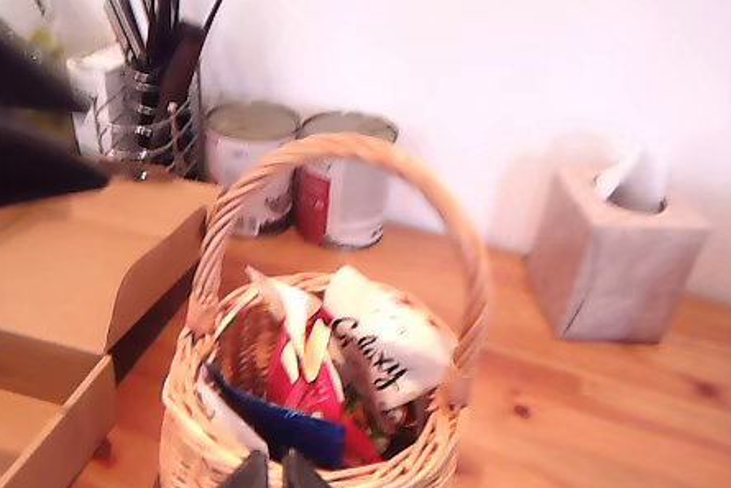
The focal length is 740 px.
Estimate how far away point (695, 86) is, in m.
0.678
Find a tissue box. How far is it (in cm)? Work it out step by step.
Pixel: (610, 265)
Opposite edges: (580, 339), (628, 210)
Size in the image = √((628 - 580)² + (339 - 210)²) = 138 px
Real size ≈ 13.0 cm
Distance = focal length × real size / size in the image = 740 × 13.0 / 138 = 69.7 cm
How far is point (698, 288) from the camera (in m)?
0.778
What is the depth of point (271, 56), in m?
0.831
